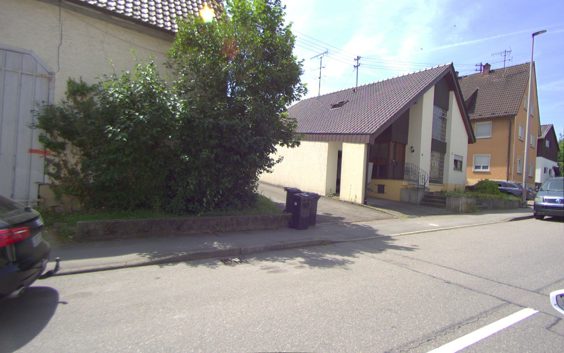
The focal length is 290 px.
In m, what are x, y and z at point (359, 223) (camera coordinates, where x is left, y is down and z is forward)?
(-2.35, 1.33, 8.98)

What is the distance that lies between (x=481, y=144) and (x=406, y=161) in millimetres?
13374

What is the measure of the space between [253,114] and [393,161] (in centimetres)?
1164

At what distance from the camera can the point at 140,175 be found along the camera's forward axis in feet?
21.8

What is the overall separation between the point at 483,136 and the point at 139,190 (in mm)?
27840

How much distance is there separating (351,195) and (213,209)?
741 centimetres

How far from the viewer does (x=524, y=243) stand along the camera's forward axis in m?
7.33

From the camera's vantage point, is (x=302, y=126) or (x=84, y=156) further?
(x=302, y=126)

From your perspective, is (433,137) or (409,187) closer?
(409,187)

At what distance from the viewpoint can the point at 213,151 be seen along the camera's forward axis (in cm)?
707

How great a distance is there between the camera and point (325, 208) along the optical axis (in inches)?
433

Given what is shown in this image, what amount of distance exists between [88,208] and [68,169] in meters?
1.04

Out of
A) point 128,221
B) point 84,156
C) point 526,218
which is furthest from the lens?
point 526,218

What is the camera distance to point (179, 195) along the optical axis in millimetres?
7060

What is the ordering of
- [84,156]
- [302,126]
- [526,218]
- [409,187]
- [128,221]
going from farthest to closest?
1. [302,126]
2. [409,187]
3. [526,218]
4. [84,156]
5. [128,221]

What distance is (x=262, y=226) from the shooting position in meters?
7.71

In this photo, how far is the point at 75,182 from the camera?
7.30 m

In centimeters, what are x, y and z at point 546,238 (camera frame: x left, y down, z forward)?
(-728, 158, 802)

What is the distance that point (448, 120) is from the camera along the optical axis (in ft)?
63.0

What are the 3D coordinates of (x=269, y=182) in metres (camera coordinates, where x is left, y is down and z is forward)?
(0.98, 0.26, 19.60)

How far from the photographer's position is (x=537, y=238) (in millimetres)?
7951

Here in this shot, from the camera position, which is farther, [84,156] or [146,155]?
[84,156]

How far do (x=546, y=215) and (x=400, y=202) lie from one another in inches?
279
